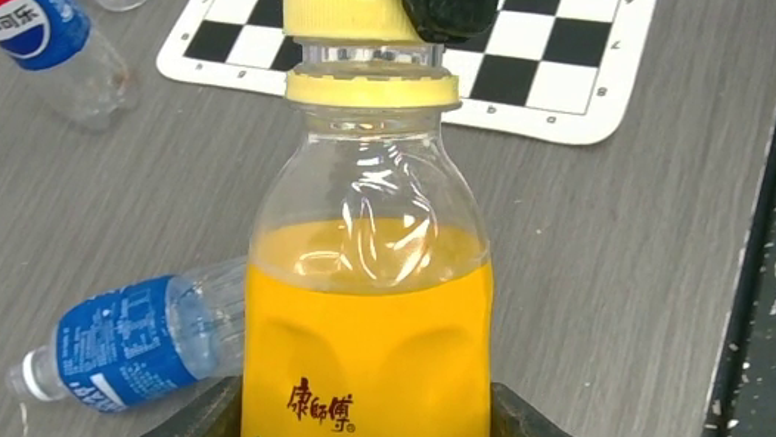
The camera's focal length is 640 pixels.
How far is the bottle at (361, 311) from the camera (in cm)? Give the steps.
True span ≈ 4.5 cm
Edges: (246, 310), (491, 314)
Span in pixels = √((491 − 246)² + (314 − 310)²) = 245 px
Distance from the camera = focal length × true span / span in pixels = 640 × 4.5 / 245 = 11.8 cm
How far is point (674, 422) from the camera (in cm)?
31.7
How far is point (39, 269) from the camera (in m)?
0.44
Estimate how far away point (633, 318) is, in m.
0.34
